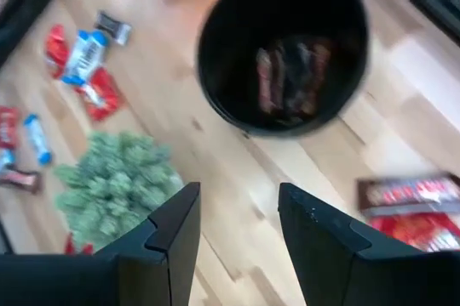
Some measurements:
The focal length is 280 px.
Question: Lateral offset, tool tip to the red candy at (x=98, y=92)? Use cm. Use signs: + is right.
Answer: -20.4

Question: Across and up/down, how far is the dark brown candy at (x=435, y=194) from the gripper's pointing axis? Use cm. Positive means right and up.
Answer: (+19.5, -7.6)

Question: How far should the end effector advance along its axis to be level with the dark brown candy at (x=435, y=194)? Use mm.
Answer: 136

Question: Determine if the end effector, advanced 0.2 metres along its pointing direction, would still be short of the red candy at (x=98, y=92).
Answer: Yes.

